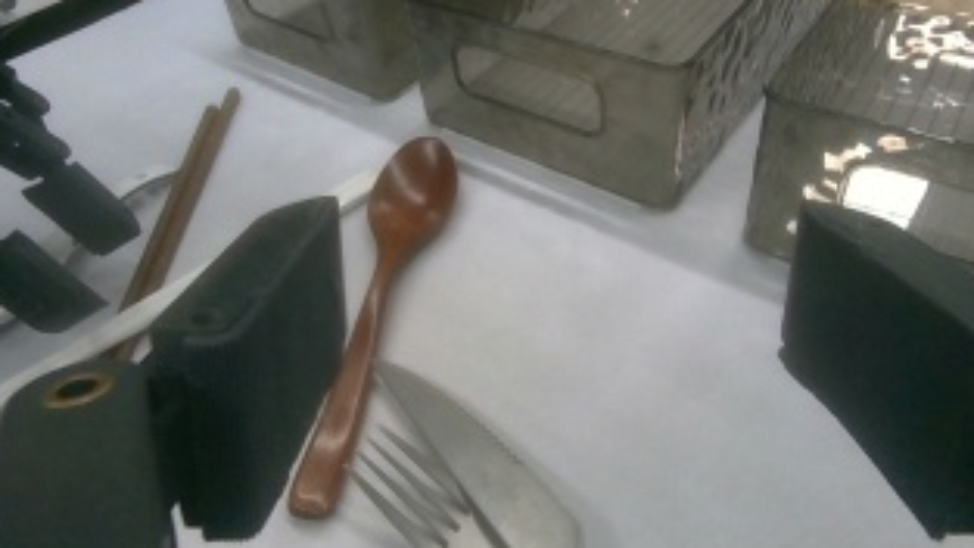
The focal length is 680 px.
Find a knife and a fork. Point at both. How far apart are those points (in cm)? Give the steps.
Knife: pixel (539, 527), depth ≈ 20.1 cm
Fork: pixel (437, 521), depth ≈ 21.2 cm
Offset in the image plane ≈ 3.2 cm
Depth offset = 21.2 - 20.1 = 1.1 cm
Distance = sqrt(offset in the image plane^2 + depth offset^2) = sqrt(3.2^2 + 1.1^2) = 3.4 cm
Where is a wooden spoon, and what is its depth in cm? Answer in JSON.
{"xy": [415, 191], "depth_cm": 30.7}
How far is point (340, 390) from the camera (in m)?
0.24
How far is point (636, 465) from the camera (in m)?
0.22
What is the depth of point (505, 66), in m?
0.33
